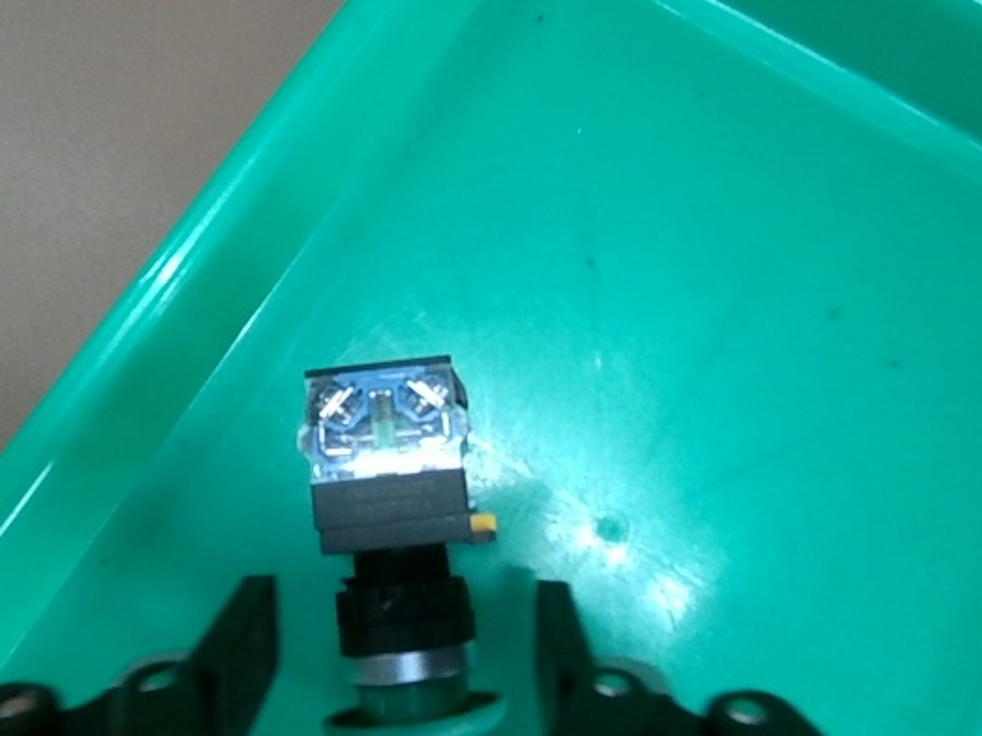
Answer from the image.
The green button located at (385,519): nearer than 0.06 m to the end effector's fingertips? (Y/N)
Y
